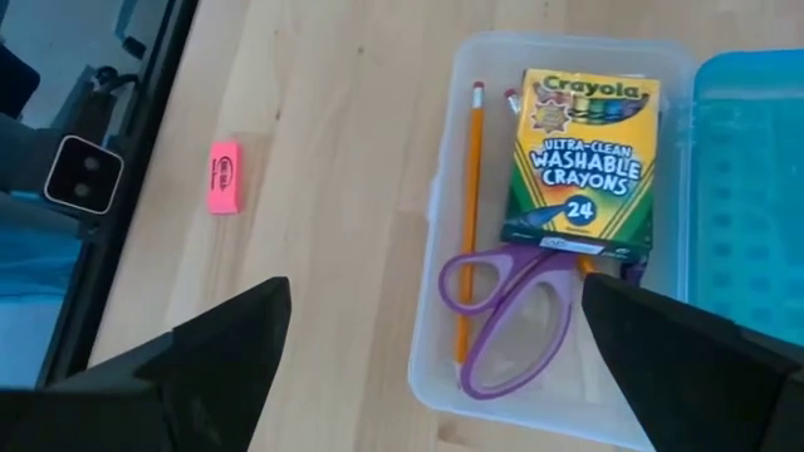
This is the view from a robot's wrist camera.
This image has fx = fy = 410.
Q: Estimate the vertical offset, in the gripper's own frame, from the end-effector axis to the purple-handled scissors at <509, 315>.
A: The gripper should go 68 mm down.
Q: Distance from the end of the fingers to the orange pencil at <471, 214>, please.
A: 147 mm.
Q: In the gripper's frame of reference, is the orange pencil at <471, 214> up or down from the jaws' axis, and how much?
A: Shift 26 mm down.
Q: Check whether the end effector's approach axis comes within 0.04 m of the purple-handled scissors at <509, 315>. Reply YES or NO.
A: NO
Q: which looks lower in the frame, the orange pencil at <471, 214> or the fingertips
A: The fingertips are lower in the frame.
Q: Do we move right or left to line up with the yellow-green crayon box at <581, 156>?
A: For the yellow-green crayon box at <581, 156>, it's right.
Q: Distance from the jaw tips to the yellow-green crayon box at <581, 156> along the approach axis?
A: About 114 mm along the axis.
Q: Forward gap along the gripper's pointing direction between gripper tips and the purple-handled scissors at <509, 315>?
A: Roughly 95 mm.
